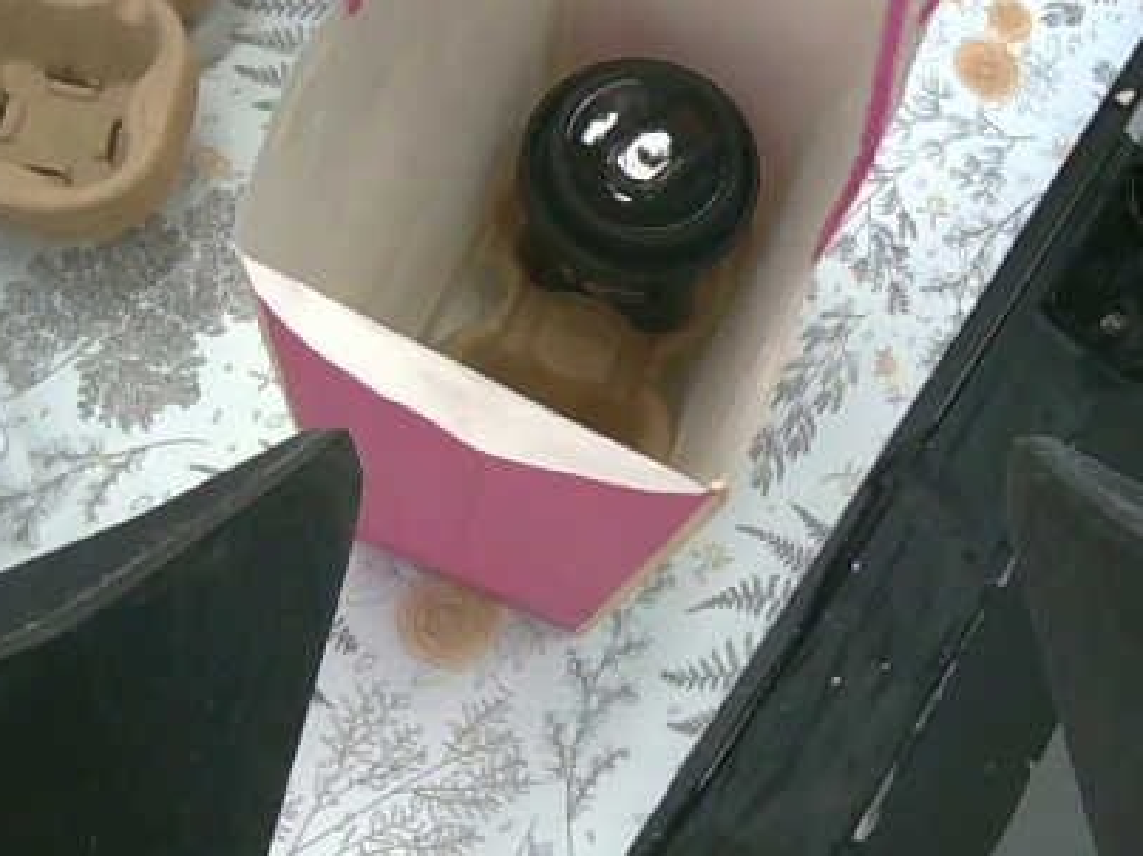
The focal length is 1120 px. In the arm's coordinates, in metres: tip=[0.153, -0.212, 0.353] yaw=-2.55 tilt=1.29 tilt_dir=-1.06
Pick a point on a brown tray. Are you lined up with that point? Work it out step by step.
Brown tray: at (571, 358)
Going straight down, the gripper lands at: (471, 678)
Error right in the picture ≈ 0.028 m
Error up in the picture ≈ 0.126 m
Picture right, in the arm's axes = (cos(yaw), sin(yaw)) = (cos(-2.55), sin(-2.55)) = (-0.830, -0.558)
Picture up, in the arm's axes = (-sin(yaw), cos(yaw)) = (0.558, -0.830)
Move = error right · picture right + error up · picture up = 0.028 · (-0.830, -0.558) + 0.126 · (0.558, -0.830) = (0.047, -0.120) m
Goal = tip + move = (0.153, -0.212) + (0.047, -0.120) = (0.200, -0.332) m
Length of the move = √(0.047² + (-0.120)²) = 0.129 m
Lined up (within 0.02 m)? 0.129 ≥ 0.02, so no
